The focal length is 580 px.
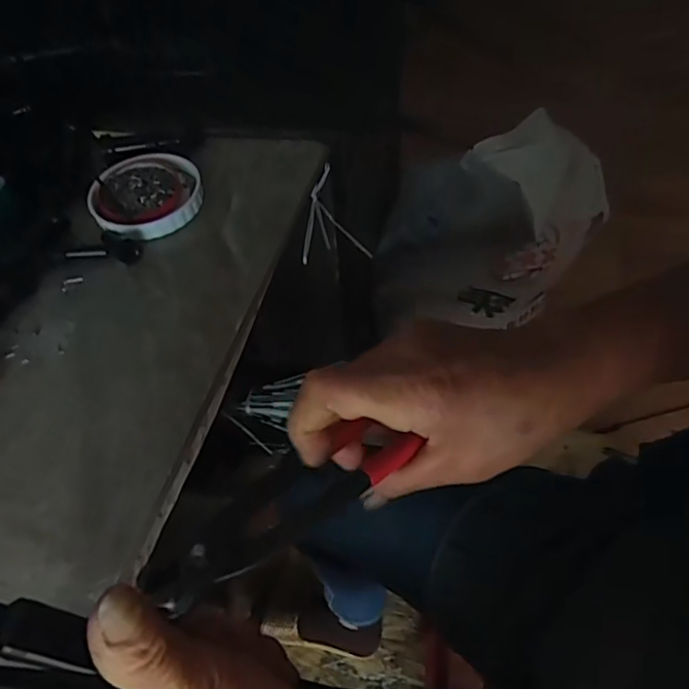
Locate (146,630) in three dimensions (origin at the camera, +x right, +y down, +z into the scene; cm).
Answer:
(-6.7, 9.7, 19.7)

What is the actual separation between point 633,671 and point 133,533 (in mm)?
274

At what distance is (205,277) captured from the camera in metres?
0.433

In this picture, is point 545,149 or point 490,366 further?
point 545,149

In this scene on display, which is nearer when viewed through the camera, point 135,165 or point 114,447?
point 114,447

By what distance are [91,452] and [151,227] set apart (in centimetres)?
19.0

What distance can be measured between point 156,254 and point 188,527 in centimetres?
74.3

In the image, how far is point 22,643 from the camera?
0.634ft

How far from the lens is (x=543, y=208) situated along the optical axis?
81.7cm

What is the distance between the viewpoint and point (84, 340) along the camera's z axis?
404 millimetres

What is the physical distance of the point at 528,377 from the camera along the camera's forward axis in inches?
9.82

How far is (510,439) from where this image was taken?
0.814 ft

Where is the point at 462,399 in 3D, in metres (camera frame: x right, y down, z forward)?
(0.049, 0.023, 0.240)

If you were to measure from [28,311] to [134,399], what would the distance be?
0.129m

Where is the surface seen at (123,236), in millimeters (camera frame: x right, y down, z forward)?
(-173, -85, 454)

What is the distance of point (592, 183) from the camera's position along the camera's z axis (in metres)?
0.826

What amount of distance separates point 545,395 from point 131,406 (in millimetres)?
251

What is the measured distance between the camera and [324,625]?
3.191 feet

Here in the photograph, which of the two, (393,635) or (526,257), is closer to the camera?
(526,257)

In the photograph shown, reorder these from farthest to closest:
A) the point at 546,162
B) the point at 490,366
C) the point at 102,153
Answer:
the point at 546,162 > the point at 102,153 > the point at 490,366

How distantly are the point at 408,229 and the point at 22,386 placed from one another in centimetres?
78.1

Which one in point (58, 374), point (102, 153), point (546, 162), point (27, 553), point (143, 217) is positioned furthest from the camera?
point (546, 162)

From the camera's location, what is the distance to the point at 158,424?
0.358 meters
